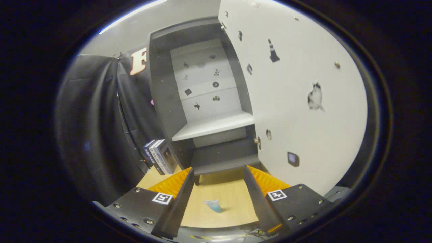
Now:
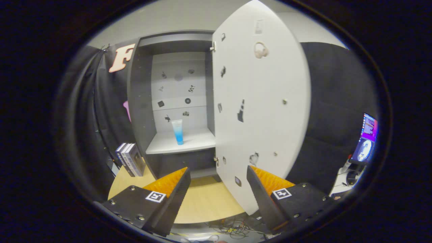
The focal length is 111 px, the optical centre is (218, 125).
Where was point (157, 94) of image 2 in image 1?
[182, 83]
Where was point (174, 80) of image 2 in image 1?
[197, 67]
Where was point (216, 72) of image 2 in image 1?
[234, 39]
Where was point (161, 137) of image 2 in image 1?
[192, 125]
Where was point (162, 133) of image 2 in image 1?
[192, 122]
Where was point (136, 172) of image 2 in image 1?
[166, 170]
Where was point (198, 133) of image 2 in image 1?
[232, 115]
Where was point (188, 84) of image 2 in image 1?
[212, 68]
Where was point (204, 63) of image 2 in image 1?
[222, 47]
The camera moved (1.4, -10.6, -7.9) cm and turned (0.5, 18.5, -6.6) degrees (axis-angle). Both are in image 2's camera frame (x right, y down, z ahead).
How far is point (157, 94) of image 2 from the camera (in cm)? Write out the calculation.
Same point in image 1: (182, 83)
Lens distortion: too large to triangulate
Depth ≈ 60.8 cm
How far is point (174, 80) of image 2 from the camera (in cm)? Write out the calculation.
Same point in image 1: (197, 67)
Lens distortion: too large to triangulate
Depth ≈ 62.1 cm
